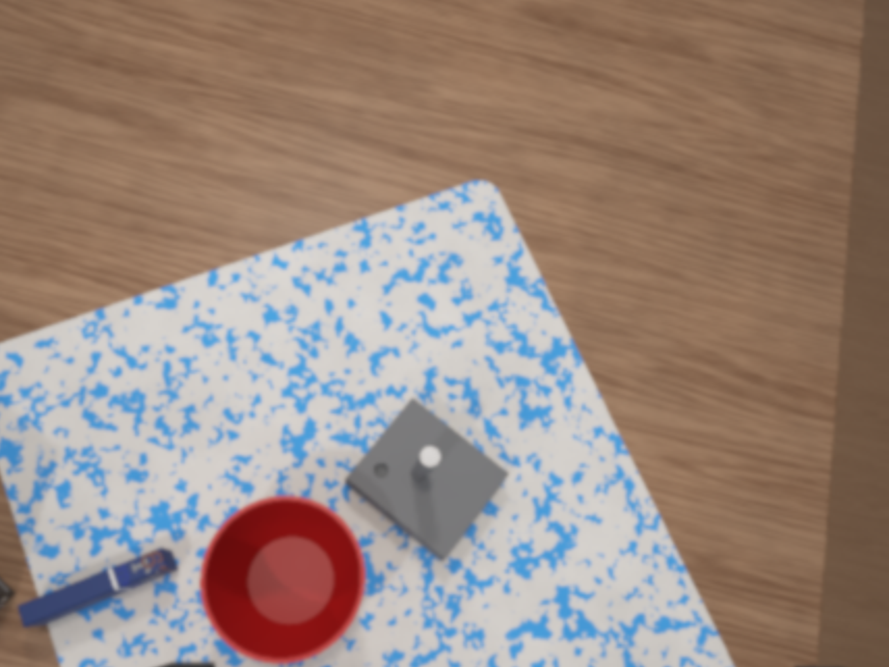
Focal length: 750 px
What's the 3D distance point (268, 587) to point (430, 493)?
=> 0.090 m
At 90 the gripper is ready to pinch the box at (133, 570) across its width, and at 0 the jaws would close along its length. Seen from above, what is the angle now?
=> 23°
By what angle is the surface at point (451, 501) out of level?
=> 0°
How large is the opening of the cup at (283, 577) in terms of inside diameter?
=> 0.064 m
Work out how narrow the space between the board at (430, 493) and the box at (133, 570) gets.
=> 0.090 m
